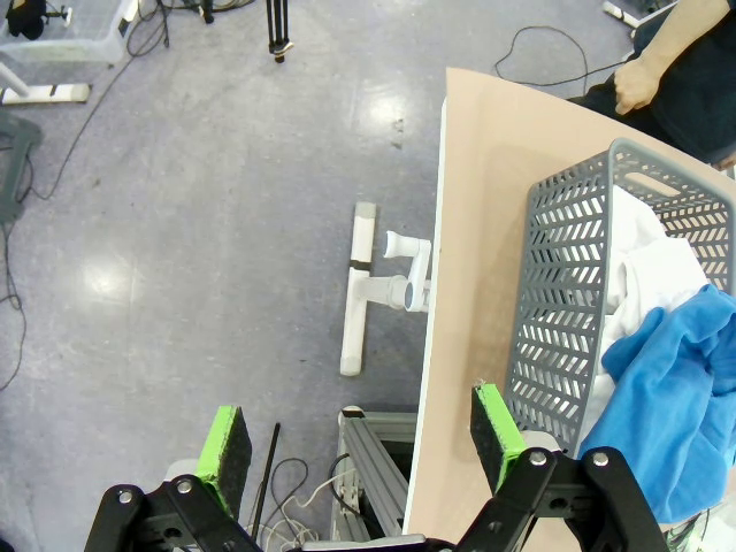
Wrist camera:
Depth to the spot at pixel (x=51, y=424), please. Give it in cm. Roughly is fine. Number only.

104

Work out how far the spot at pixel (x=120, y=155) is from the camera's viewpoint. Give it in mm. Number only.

1088

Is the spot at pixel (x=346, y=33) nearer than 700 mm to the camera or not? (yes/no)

No

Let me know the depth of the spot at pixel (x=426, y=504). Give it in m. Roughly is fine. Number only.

0.37

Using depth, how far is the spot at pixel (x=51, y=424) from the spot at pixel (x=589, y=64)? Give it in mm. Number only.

2490

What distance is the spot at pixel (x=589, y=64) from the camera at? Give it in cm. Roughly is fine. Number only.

145

